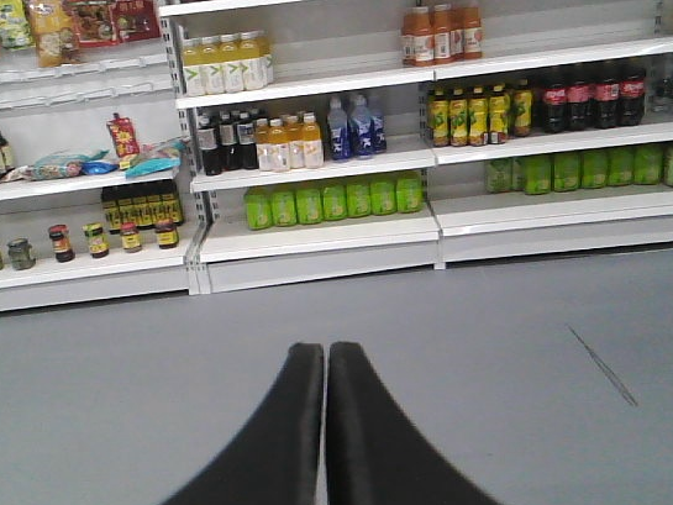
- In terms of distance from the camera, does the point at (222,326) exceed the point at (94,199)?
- No.
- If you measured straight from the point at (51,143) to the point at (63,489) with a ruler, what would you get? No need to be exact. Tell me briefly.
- The Euclidean distance from the point at (51,143) to the point at (63,489) measures 1.5 m.
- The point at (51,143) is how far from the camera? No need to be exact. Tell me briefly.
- The depth of the point at (51,143) is 2.5 m.
